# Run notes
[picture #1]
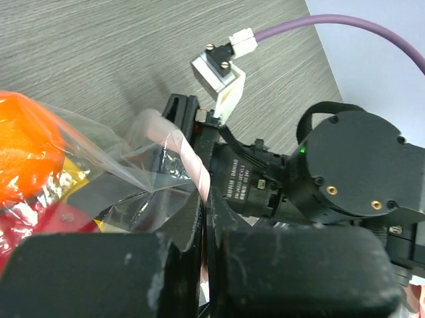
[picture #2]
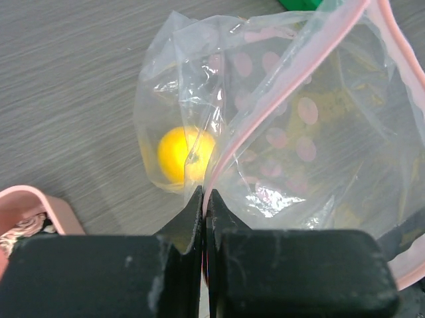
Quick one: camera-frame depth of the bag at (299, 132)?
42.7 cm.
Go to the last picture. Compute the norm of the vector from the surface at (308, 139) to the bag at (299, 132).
1.9 cm.
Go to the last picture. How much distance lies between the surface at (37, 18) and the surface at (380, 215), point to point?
62.6 cm.
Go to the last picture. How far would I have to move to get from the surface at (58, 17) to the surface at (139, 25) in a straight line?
12.0 cm.
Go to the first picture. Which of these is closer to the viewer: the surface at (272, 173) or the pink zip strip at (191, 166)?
The pink zip strip at (191, 166).
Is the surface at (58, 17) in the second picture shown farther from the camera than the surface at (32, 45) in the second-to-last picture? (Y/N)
Y.
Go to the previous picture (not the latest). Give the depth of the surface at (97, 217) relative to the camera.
19.6 cm.
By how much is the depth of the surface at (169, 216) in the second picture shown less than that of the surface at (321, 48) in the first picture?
13.6 cm.
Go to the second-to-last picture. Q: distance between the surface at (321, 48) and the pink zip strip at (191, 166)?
46.7 cm.
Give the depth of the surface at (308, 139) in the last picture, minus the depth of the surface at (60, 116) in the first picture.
18.7 cm.
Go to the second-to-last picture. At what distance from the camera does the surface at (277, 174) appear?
18.4 cm.
